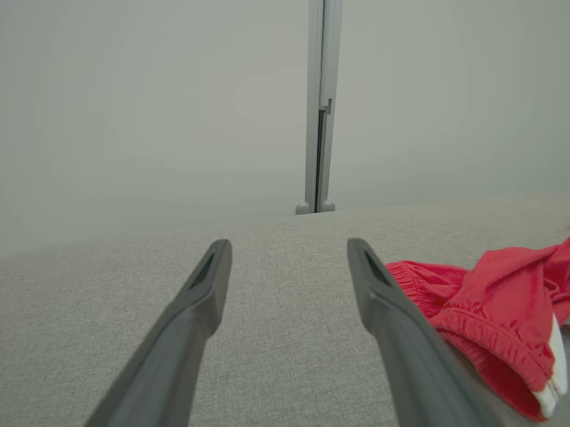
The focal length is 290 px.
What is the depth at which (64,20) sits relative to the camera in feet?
1.801

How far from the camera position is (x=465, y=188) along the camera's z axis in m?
0.884

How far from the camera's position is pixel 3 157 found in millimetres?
627

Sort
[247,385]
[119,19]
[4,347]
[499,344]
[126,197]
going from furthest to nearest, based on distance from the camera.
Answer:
[126,197] > [119,19] > [4,347] > [247,385] > [499,344]

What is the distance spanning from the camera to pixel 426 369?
0.058 m

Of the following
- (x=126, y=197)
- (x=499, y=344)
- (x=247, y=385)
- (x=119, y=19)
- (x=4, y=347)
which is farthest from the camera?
(x=126, y=197)

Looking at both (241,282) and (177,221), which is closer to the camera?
(241,282)

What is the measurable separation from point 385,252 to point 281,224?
0.534 feet

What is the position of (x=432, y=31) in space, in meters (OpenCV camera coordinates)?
(0.341, -0.423, 0.666)

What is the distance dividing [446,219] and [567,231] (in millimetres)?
167

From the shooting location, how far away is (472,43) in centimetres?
69.2

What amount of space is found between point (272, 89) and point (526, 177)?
85.8 centimetres

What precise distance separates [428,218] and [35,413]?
1.573 feet

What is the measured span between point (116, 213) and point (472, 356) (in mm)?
777

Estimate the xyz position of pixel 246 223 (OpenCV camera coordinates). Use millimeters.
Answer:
(-58, 16, 446)

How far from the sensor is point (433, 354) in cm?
6.0

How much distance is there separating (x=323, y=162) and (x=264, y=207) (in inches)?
7.86

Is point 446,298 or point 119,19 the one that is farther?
point 119,19

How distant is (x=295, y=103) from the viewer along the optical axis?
0.695 m

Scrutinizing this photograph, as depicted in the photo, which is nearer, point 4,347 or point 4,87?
point 4,347

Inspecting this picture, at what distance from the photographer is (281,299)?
11.01 inches

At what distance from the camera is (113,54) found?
0.587m

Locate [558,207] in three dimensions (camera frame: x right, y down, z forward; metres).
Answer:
(0.481, -0.012, 0.481)
